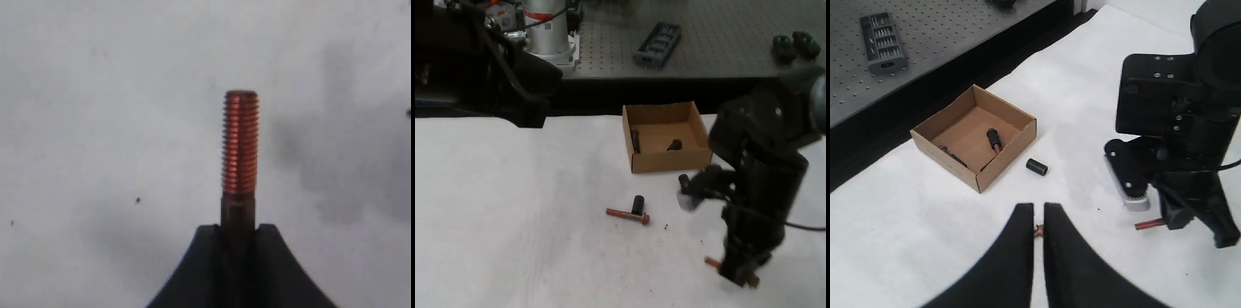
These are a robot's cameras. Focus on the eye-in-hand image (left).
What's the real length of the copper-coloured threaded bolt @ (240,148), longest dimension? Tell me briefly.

Around 26 millimetres, longest side.

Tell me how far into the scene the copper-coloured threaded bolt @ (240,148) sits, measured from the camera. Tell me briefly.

Roughly 102 millimetres from the viewpoint.

